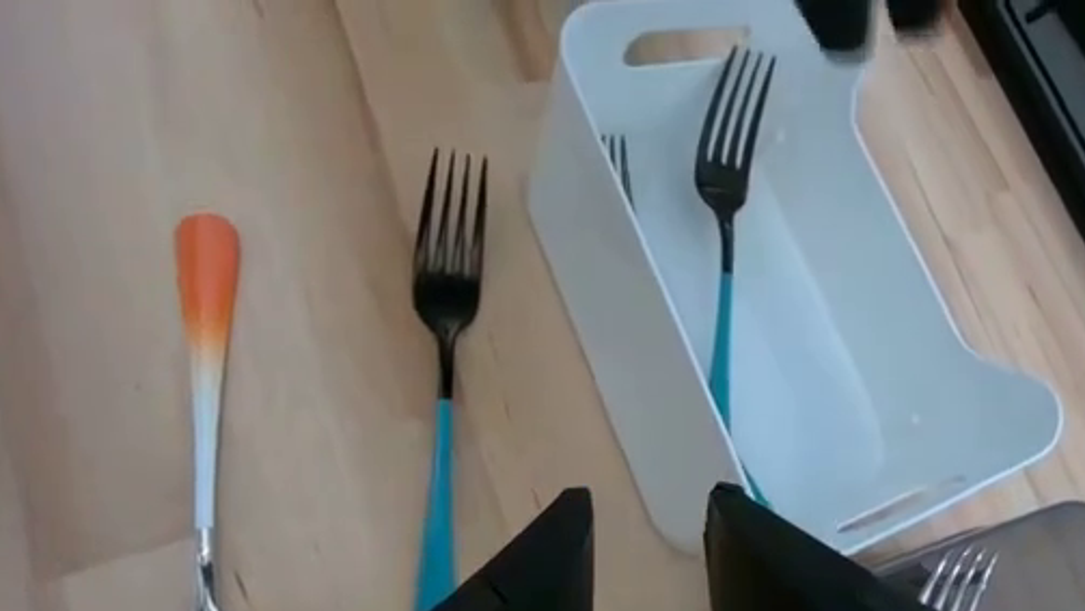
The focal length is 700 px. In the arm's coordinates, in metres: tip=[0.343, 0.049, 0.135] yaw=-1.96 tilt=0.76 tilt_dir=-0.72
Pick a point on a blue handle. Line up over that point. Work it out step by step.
Blue handle: pixel (438, 551)
Where the gripper would land: (493, 585)
Error right in the image ≈ -0.020 m
Error up in the image ≈ 0.010 m
Image right, in the arm's axes = (cos(yaw), sin(yaw)) = (cos(-1.96), sin(-1.96)) = (-0.379, -0.925)
Image up, in the arm's axes = (-sin(yaw), cos(yaw)) = (0.925, -0.379)
Move = error right × image right + error up × image up = -0.020 × (-0.379, -0.925) + 0.010 × (0.925, -0.379) = (0.017, 0.015) m
New position = tip + move = (0.343, 0.049) + (0.017, 0.015) = (0.360, 0.064) m
Distance to move = √(0.017² + 0.015²) = 0.023 m
Lined up before moving (within 0.02 m)? 0.023 ≥ 0.02, so no
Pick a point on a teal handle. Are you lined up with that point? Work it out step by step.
Teal handle: pixel (728, 277)
Where the gripper would land: (493, 585)
Error right in the image ≈ 0.089 m
Error up in the image ≈ 0.125 m
Image right, in the arm's axes = (cos(yaw), sin(yaw)) = (cos(-1.96), sin(-1.96)) = (-0.379, -0.925)
Image up, in the arm's axes = (-sin(yaw), cos(yaw)) = (0.925, -0.379)
Move = error right × image right + error up × image up = 0.089 × (-0.379, -0.925) + 0.125 × (0.925, -0.379) = (0.082, -0.130) m
New position = tip + move = (0.343, 0.049) + (0.082, -0.130) = (0.425, -0.081) m
Distance to move = √(0.082² + (-0.130)²) = 0.154 m
Lined up (within 0.02 m)? 0.154 ≥ 0.02, so no
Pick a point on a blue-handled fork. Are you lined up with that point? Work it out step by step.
Blue-handled fork: pixel (449, 247)
Where the gripper would land: (493, 585)
Error right in the image ≈ -0.025 m
Error up in the image ≈ 0.128 m
Image right, in the arm's axes = (cos(yaw), sin(yaw)) = (cos(-1.96), sin(-1.96)) = (-0.379, -0.925)
Image up, in the arm's axes = (-sin(yaw), cos(yaw)) = (0.925, -0.379)
Move = error right × image right + error up × image up = -0.025 × (-0.379, -0.925) + 0.128 × (0.925, -0.379) = (0.128, -0.025) m
New position = tip + move = (0.343, 0.049) + (0.128, -0.025) = (0.471, 0.024) m
Distance to move = √(0.128² + (-0.025)²) = 0.130 m
Lined up (within 0.02 m)? 0.130 ≥ 0.02, so no
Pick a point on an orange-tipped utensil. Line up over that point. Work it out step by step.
Orange-tipped utensil: pixel (203, 236)
Where the gripper would land: (493, 585)
Error right in the image ≈ -0.111 m
Error up in the image ≈ 0.115 m
Image right, in the arm's axes = (cos(yaw), sin(yaw)) = (cos(-1.96), sin(-1.96)) = (-0.379, -0.925)
Image up, in the arm's axes = (-sin(yaw), cos(yaw)) = (0.925, -0.379)
Move = error right × image right + error up × image up = -0.111 × (-0.379, -0.925) + 0.115 × (0.925, -0.379) = (0.148, 0.059) m
New position = tip + move = (0.343, 0.049) + (0.148, 0.059) = (0.491, 0.108) m
Distance to move = √(0.148² + 0.059²) = 0.159 m
Lined up before moving (within 0.02 m)? 0.159 ≥ 0.02, so no
